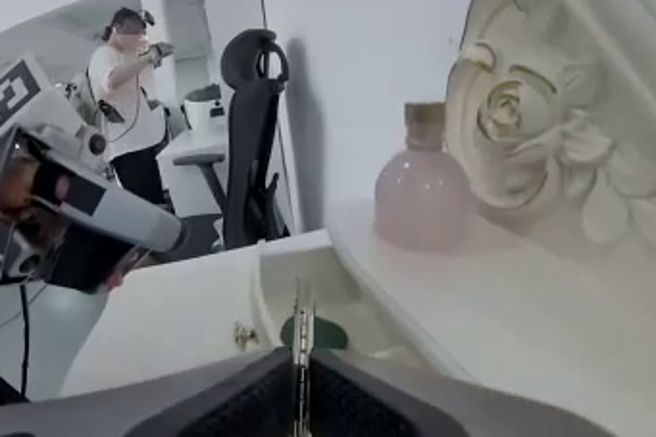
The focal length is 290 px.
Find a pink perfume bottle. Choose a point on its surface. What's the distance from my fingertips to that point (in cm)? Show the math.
Where the fingertips would meet: at (285, 350), depth ≈ 10.7 cm
Pink perfume bottle: at (424, 195), depth ≈ 20.0 cm
Ahead = object depth - fingertip depth = 20.0 - 10.7 = 9.3 cm
Right of the fingertips ≈ 9.4 cm
Down from the fingertips ≈ -6.7 cm
Straight-line distance = √(ahead² + right² + down²) = √(9.3² + 9.4² + (-6.7)²) = 14.8 cm
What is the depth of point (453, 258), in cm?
19.6
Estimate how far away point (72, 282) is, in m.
0.19
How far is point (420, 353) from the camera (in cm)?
14.2
